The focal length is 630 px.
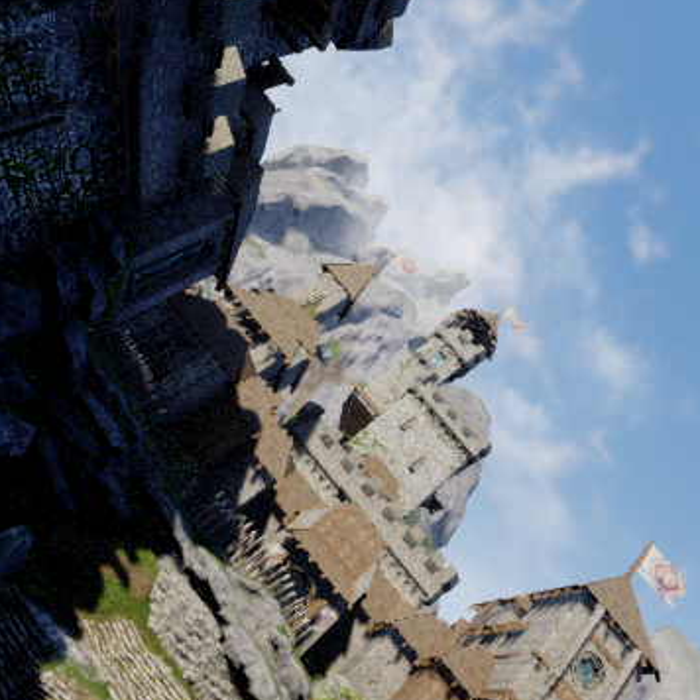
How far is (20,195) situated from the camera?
20.1 m

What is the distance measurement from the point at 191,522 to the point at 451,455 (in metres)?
40.2

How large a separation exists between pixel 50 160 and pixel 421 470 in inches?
2079

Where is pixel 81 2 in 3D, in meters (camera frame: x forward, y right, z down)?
(16.02, -6.12, -8.10)

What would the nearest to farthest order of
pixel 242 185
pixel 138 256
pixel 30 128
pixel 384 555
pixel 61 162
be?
pixel 30 128 < pixel 61 162 < pixel 138 256 < pixel 242 185 < pixel 384 555

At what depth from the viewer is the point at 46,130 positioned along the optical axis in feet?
60.6

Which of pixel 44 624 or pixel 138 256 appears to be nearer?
pixel 44 624

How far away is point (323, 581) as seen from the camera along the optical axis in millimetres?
39832

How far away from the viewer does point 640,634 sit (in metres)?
37.5

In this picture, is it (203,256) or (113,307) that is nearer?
(113,307)

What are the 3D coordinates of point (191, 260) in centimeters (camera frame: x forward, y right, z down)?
(3043, -703, -406)

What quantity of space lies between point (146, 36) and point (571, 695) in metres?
37.4

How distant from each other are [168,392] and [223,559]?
377 inches

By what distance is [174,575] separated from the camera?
29920mm

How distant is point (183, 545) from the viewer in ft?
98.7

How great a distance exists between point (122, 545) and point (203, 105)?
18975 mm

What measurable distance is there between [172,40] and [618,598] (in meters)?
39.1

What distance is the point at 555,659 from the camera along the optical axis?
35241mm

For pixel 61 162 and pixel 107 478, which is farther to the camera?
pixel 107 478

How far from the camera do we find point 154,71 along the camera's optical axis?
18735 millimetres

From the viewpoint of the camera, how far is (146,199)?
23520mm

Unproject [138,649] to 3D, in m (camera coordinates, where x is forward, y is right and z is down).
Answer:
(26.32, -8.26, 12.09)

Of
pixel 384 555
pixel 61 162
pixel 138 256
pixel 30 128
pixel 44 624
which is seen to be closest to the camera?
pixel 30 128
